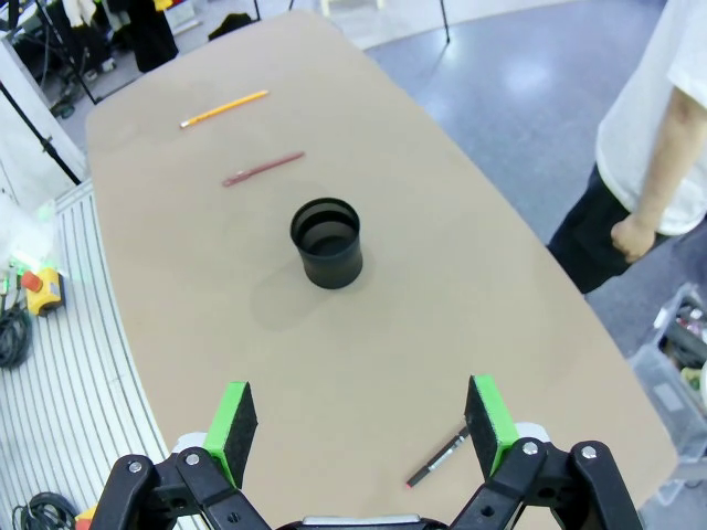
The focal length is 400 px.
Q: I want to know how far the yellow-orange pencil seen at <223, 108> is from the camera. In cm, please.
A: 69.2
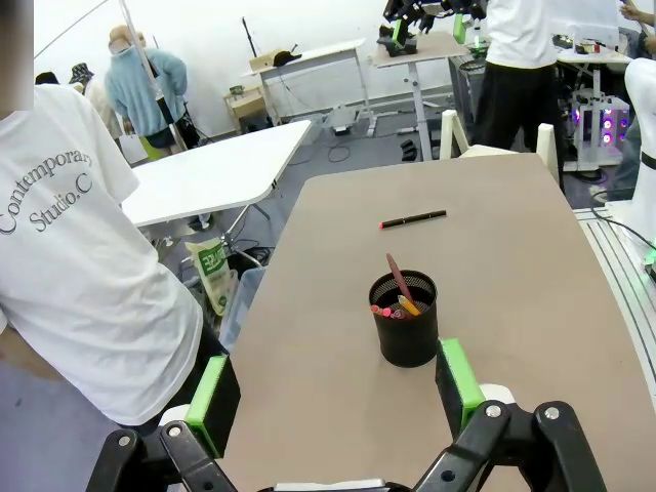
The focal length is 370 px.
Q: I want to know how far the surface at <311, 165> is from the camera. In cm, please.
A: 320.7
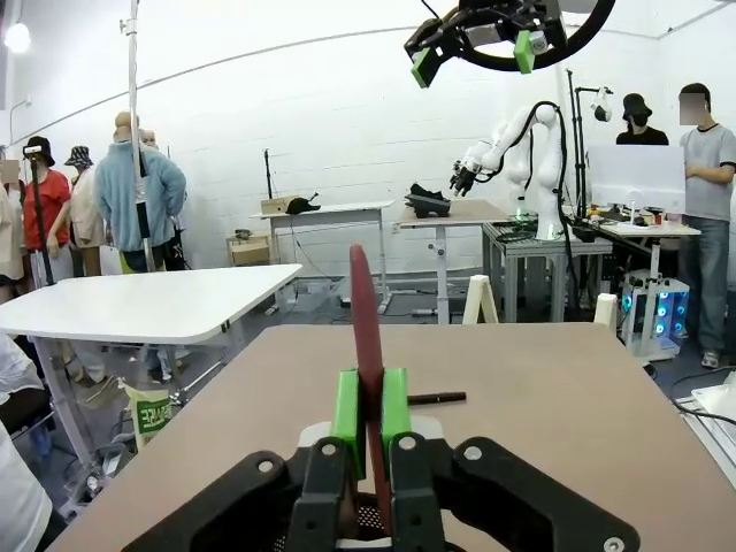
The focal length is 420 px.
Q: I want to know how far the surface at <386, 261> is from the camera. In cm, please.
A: 424.7
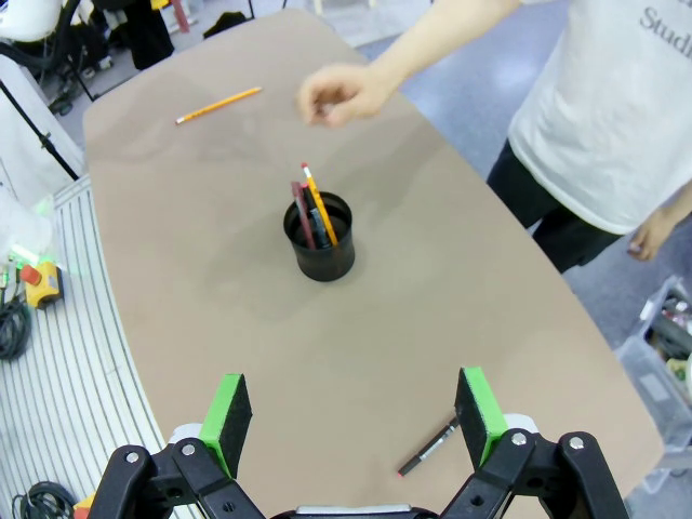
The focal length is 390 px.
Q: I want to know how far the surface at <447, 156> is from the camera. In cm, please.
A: 61.1
